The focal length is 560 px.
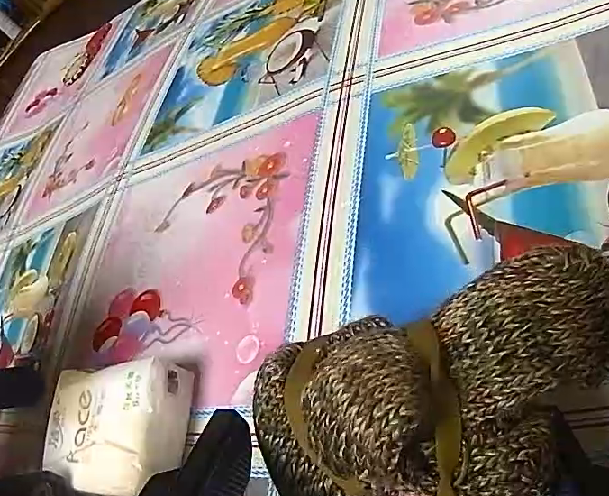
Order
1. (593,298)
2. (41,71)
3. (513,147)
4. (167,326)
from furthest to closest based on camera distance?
(41,71), (167,326), (513,147), (593,298)

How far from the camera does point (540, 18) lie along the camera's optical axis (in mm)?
185

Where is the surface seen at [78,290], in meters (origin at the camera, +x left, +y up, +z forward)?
(0.115, -0.020, 0.267)

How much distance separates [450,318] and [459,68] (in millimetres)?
131

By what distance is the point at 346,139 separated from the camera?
0.206 metres

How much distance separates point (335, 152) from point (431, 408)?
0.440 feet

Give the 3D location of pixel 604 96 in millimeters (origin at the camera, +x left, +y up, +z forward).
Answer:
(-91, 48, 150)

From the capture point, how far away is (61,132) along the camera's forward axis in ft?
1.431

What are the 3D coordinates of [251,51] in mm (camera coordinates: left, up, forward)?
(31, 108, 296)

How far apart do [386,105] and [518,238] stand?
0.278ft

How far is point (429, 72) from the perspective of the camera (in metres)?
0.202

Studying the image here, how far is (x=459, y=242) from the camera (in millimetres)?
154

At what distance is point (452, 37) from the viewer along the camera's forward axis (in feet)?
0.678

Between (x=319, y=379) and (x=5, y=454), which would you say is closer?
(x=319, y=379)

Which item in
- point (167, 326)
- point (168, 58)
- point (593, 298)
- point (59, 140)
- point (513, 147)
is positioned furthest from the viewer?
point (59, 140)

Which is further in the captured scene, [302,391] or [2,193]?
[2,193]

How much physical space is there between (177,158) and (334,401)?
209mm

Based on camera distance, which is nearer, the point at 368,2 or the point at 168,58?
the point at 368,2

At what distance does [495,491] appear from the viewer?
3.21 inches

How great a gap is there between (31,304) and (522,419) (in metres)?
0.292

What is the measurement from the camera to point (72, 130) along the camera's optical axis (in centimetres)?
41.8

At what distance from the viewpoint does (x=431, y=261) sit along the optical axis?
0.156m
